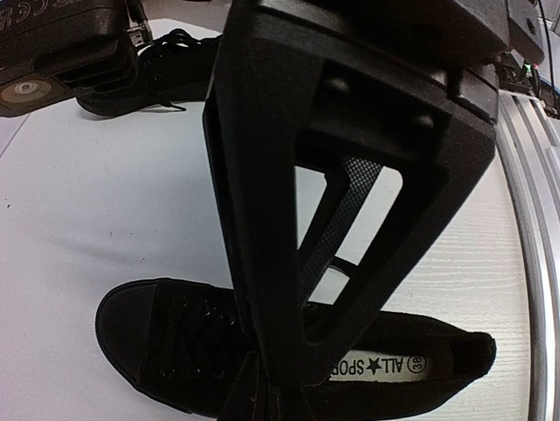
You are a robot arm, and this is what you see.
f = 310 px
Along the camera's viewing axis, the spot at pixel (87, 250) is 25 centimetres out.
Along the camera's viewing axis, the rail at (529, 220) is 21 centimetres out.
Along the camera's viewing axis, the spot at pixel (136, 199) is 28 centimetres out.
Along the camera's viewing axis, the spot at pixel (86, 177) is 30 centimetres out.
Along the camera's viewing axis, the spot at pixel (102, 269) is 24 centimetres out.
Along the camera's viewing axis, the spot at pixel (27, 361) is 20 centimetres out.
